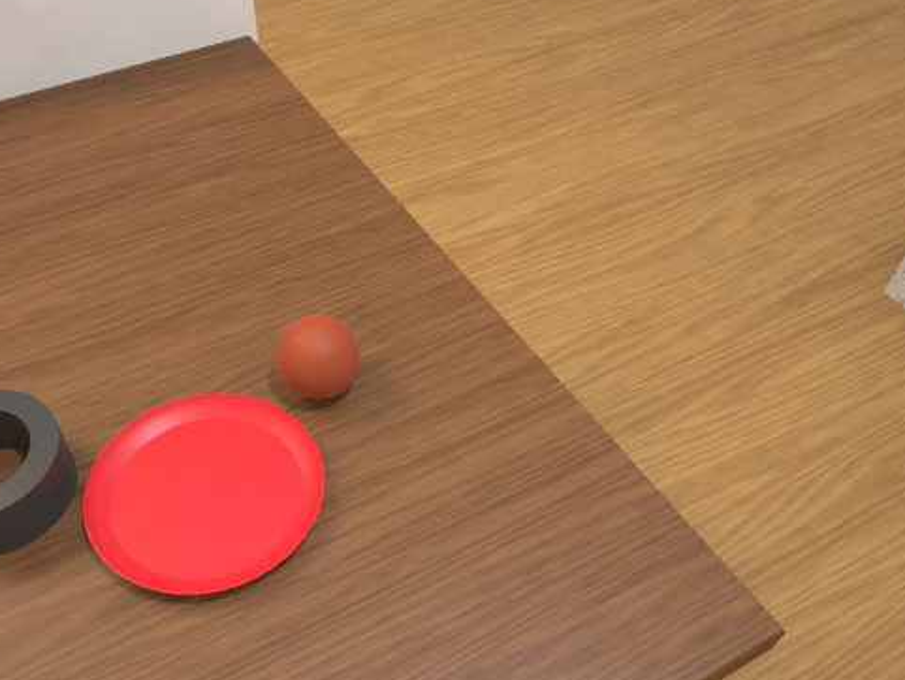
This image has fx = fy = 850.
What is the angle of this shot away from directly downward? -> 44°
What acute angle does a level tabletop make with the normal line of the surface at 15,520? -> 0°
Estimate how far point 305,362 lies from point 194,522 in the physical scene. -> 6 in
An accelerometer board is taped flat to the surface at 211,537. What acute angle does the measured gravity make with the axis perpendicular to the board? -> 0°
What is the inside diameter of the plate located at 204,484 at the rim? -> 7 in
